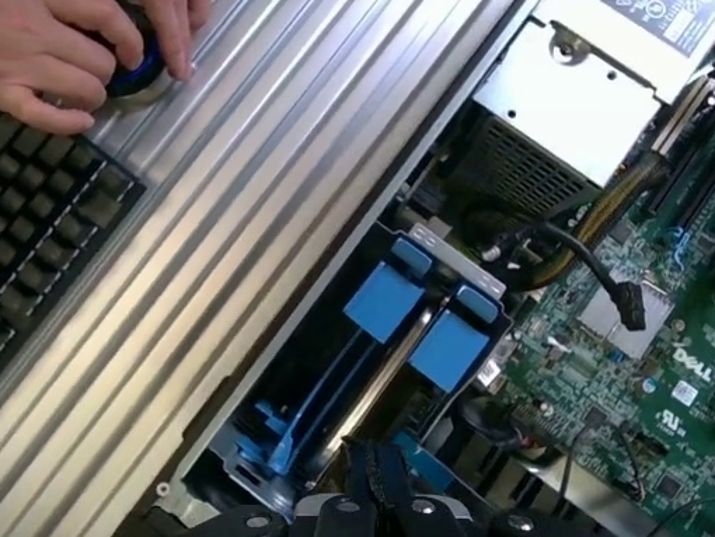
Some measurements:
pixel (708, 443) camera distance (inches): 14.0
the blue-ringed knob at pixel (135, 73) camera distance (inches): 14.2
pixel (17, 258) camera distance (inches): 13.4
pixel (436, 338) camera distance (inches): 8.7
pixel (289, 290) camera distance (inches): 15.0
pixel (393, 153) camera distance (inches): 15.5
